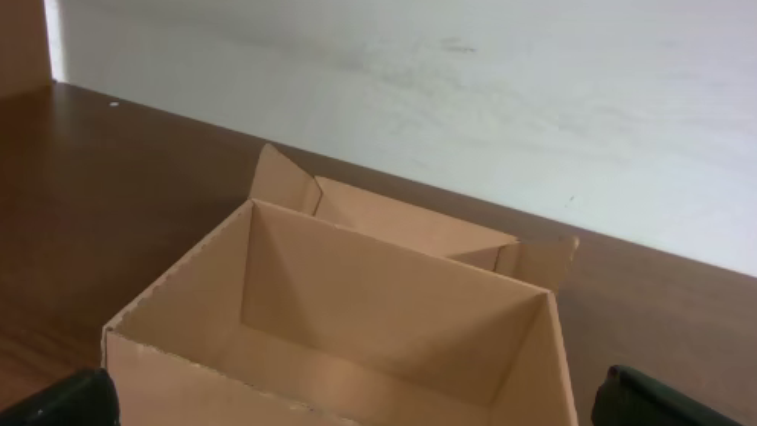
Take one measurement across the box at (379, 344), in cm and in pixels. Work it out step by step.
Actual size ≈ 20.7 cm
Edge pixels: (104, 344), (562, 344)
Size in pixels = 562 − 104 = 458 px
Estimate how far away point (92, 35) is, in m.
0.657
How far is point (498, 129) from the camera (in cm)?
58.9
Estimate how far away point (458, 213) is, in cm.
58.4
